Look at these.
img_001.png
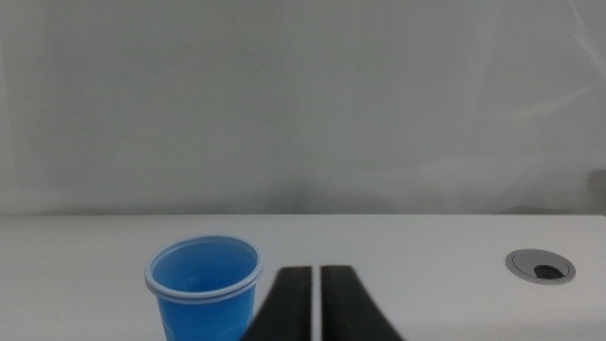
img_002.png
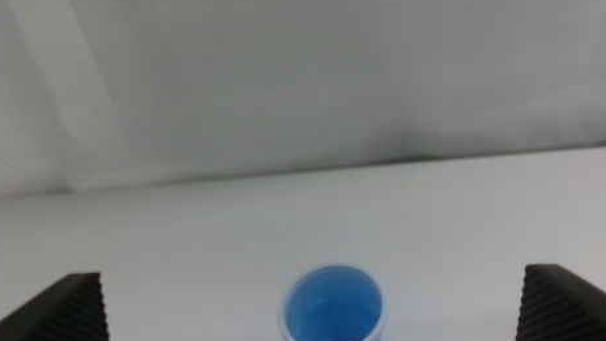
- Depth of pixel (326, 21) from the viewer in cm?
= 51.4
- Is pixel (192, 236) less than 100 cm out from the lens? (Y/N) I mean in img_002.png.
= Y.
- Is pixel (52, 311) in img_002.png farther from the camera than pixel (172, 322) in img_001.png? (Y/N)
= N.
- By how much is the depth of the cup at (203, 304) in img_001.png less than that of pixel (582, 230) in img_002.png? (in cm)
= 15.9
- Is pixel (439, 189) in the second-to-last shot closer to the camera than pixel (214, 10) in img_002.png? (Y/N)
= N.
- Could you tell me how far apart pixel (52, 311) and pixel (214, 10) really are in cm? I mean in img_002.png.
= 43.8
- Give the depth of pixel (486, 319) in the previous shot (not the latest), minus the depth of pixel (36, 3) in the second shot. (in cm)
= -6.8
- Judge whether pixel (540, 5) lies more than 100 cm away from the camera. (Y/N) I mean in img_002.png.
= N.
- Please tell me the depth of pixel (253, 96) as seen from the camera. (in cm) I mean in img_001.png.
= 58.4
